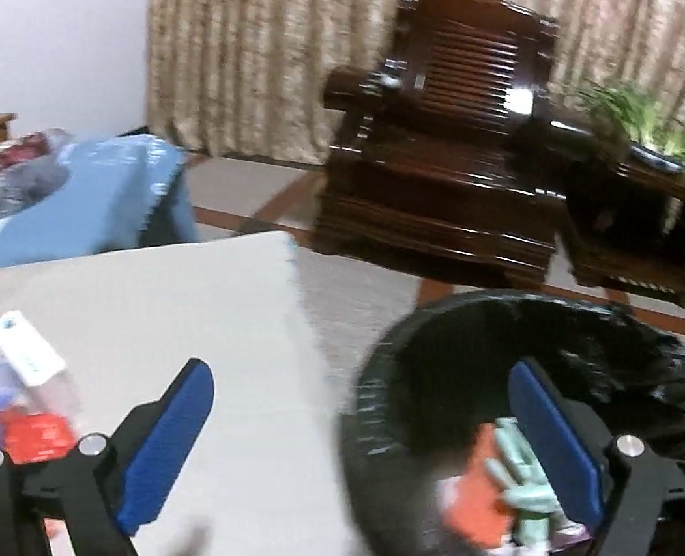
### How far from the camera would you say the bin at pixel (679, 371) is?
0.272 m

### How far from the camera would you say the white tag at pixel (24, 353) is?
0.230 m

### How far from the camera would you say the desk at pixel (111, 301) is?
0.370 m

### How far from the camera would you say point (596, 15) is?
1.216 m

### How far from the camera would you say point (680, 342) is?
0.291 m

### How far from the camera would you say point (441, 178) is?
1.127 m

